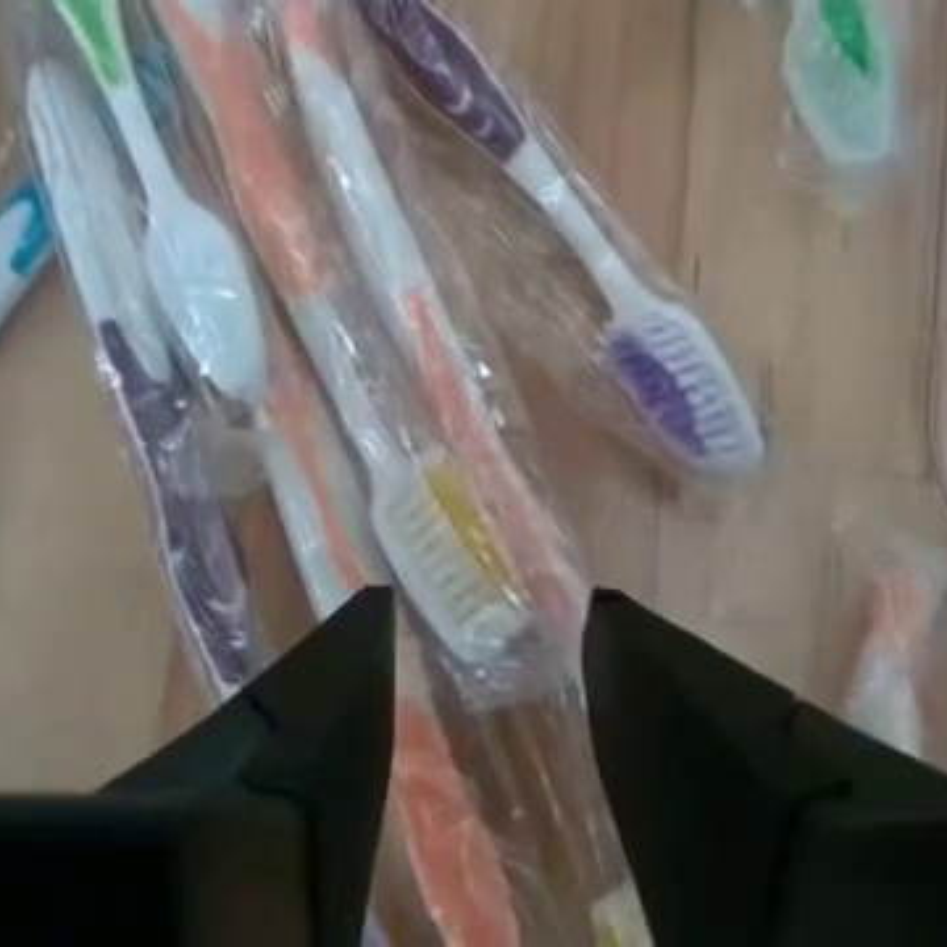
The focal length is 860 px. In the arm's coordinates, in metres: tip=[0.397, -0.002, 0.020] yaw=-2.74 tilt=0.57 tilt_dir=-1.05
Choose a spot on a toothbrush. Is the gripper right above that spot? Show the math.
Toothbrush: at (664, 356)
Spot straight below the gripper: (490, 627)
Gap right in the image ≈ 0.026 m
Gap up in the image ≈ 0.041 m
Image right, in the arm's axes = (cos(yaw), sin(yaw)) = (cos(-2.74), sin(-2.74)) = (-0.920, -0.391)
Image up, in the arm's axes = (-sin(yaw), cos(yaw)) = (0.391, -0.920)
Move = gap right · image right + gap up · image up = 0.026 · (-0.920, -0.391) + 0.041 · (0.391, -0.920) = (-0.008, -0.048) m
Target = tip + move = (0.397, -0.002) + (-0.008, -0.048) = (0.389, -0.050) m
Distance to move = √((-0.008)² + (-0.048)²) = 0.049 m
Lined up (within 0.02 m)? 0.049 ≥ 0.02, so no
